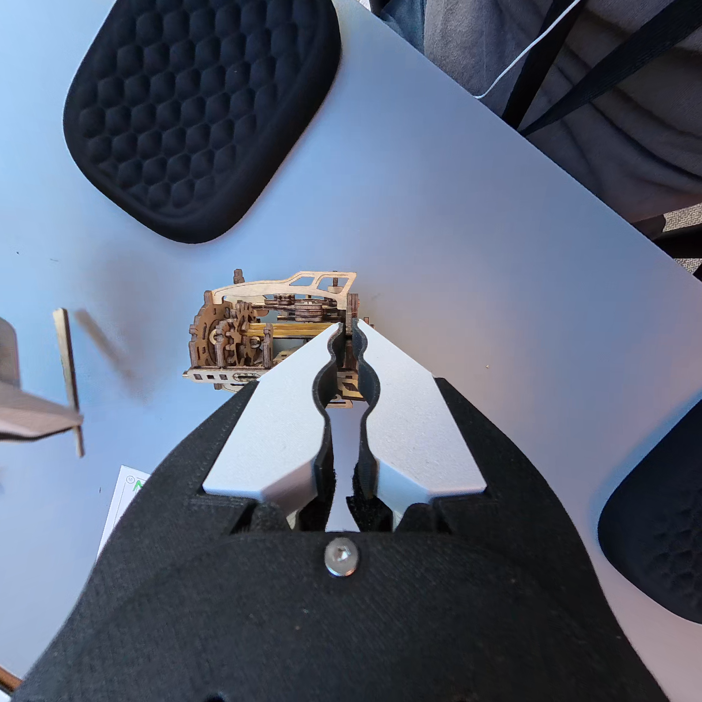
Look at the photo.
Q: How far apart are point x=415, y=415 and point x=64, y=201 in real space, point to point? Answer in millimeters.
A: Straight line: 282 mm.
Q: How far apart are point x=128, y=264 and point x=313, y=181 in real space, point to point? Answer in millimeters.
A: Straight line: 145 mm.
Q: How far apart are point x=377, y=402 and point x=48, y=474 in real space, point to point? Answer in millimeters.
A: Straight line: 295 mm.
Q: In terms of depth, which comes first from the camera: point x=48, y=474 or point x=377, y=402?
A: Point x=377, y=402 is closest.
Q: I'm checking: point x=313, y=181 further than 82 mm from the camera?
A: yes
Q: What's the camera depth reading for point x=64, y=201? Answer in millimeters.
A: Approximately 208 mm.
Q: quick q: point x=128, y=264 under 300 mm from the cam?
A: yes
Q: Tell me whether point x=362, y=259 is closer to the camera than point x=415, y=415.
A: no
